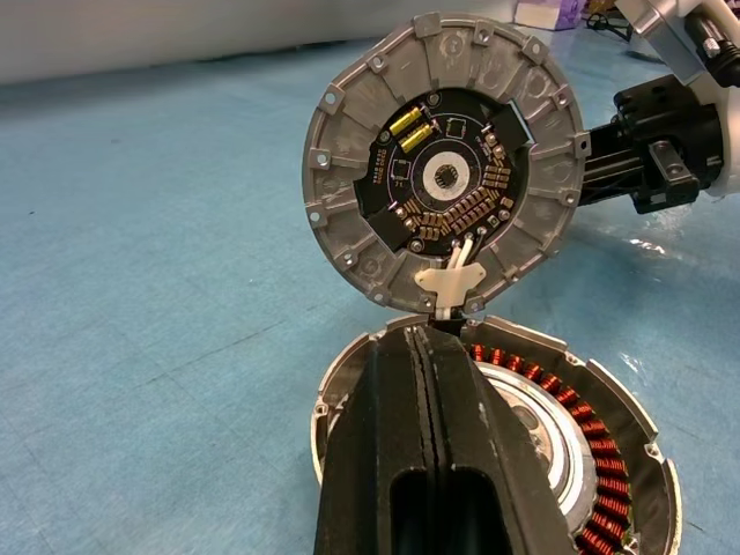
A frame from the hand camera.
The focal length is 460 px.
What's the z-distance of the lid seen at (445,156) from the camera in mm?
143 mm
Would a ruler show the lid seen at (445,156) as wider than 44 mm?
Yes
